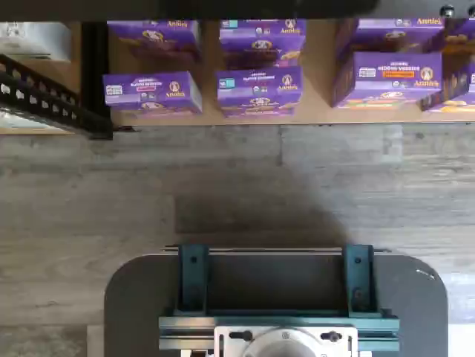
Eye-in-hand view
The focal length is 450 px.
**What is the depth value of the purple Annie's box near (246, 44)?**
around 76.7 cm

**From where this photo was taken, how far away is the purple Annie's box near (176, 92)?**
around 73.1 cm

